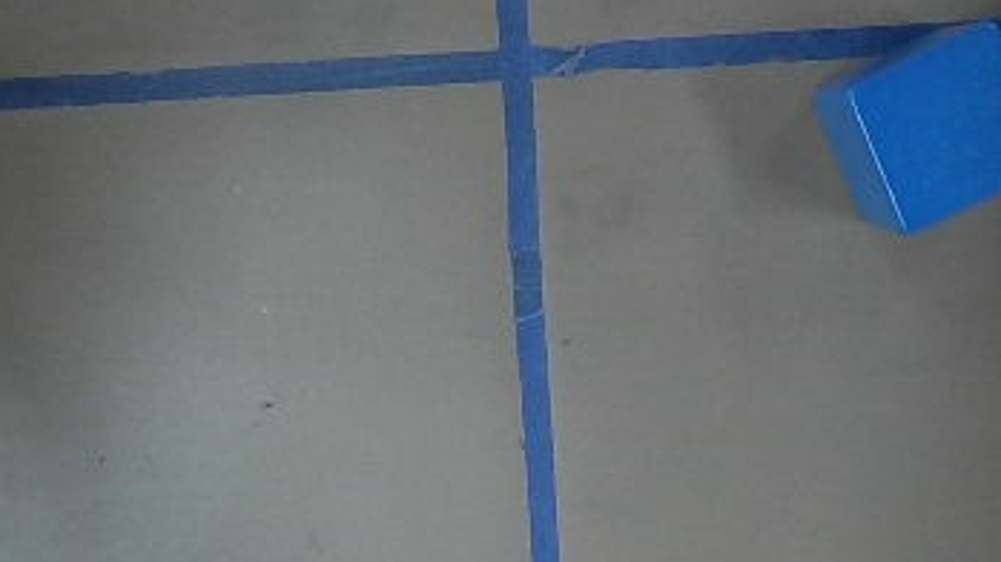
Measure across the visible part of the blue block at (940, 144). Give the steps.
True size ~ 4.9 cm
Endpoints: (899, 56), (968, 204)
Size in pixels = sqrt((968 - 899)**2 + (204 - 56)**2) = 163 px
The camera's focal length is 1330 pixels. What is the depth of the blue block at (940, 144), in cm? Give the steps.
Depth = focal length * true size / size in pixels = 1330 * 4.9 / 163 = 40.0 cm
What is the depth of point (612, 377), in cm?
46.9
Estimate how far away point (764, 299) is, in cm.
46.4
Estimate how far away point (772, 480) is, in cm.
48.1
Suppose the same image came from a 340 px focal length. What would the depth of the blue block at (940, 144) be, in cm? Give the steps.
Depth = focal length * true size / size in pixels = 340 * 4.9 / 163 = 10.2 cm
